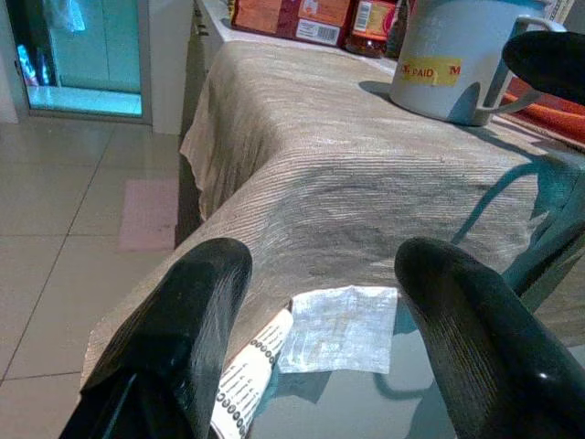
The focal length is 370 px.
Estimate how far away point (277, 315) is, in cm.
22.2
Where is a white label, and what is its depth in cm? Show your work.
Pixel: (312, 31)
Edges: (297, 27), (337, 36)
Size in pixels = sqrt((337 - 297)^2 + (36 - 27)^2) = 41 px
Real size: about 6.6 cm
Depth = focal length * real size / size in pixels = 370 * 6.6 / 41 = 59.6 cm
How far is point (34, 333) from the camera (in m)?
0.94
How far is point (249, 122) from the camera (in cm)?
24.3
